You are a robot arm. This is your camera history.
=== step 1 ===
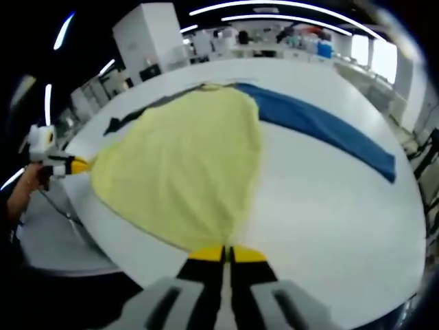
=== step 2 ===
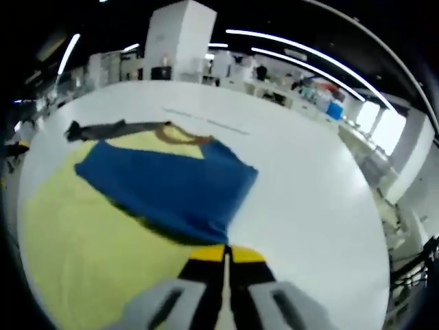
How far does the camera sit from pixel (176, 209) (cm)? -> Somewhere near 14.9cm.
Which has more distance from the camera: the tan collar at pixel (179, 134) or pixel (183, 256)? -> It's the tan collar at pixel (179, 134).
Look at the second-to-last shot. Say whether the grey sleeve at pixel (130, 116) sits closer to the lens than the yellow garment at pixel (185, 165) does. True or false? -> False.
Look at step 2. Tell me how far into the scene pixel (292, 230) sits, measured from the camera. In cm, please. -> The depth is 15.9cm.
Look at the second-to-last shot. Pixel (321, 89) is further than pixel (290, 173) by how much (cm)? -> About 14.1cm further away.
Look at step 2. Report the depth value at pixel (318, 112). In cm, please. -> About 162.7cm.
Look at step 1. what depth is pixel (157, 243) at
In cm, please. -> Pixel (157, 243) sits about 13.6cm away.
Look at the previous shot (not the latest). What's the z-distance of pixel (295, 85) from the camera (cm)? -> Roughly 32.0cm from the viewpoint.
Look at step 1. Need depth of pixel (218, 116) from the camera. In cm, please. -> About 23.9cm.
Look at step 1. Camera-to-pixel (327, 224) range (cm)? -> That's 11.1cm.
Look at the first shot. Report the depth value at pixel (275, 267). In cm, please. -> Around 10.3cm.
